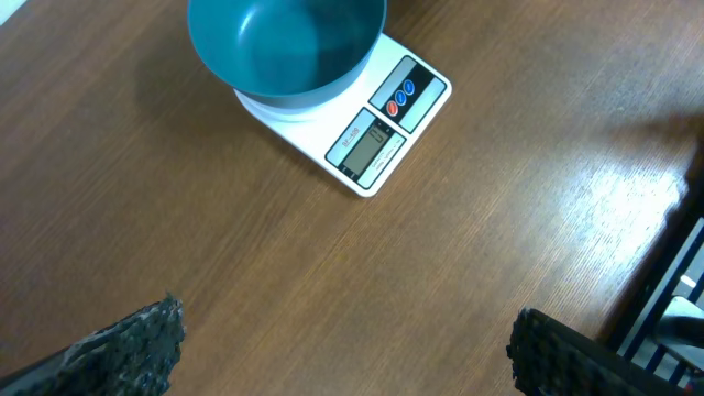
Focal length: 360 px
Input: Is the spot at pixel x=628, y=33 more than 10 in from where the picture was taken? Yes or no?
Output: Yes.
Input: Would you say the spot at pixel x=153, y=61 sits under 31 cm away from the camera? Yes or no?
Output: No.
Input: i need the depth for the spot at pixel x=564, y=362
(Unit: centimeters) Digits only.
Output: 7.7
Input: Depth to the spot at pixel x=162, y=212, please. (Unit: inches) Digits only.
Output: 14.7
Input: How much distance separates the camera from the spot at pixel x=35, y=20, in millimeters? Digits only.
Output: 423
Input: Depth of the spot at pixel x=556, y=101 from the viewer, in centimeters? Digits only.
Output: 38.0
